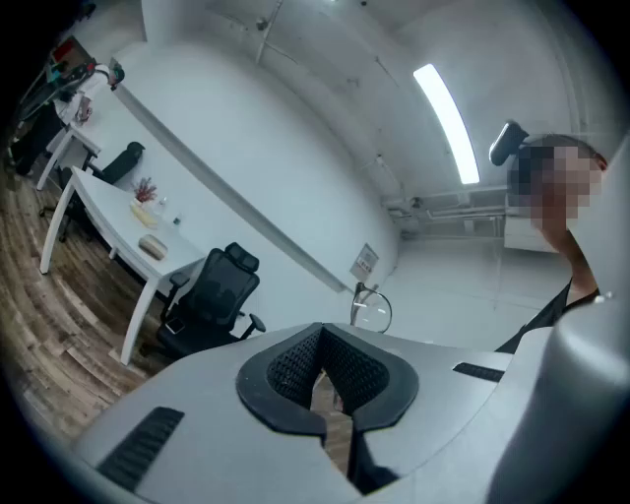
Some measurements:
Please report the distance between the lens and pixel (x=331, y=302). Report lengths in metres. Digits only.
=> 2.203
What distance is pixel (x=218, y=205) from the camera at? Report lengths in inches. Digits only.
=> 55.4
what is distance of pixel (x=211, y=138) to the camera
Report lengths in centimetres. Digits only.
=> 115.7
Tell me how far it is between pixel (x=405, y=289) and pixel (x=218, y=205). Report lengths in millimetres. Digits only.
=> 2871
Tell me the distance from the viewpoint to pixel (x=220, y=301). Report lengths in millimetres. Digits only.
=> 1075
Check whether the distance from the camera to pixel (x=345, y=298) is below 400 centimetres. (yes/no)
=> Yes.
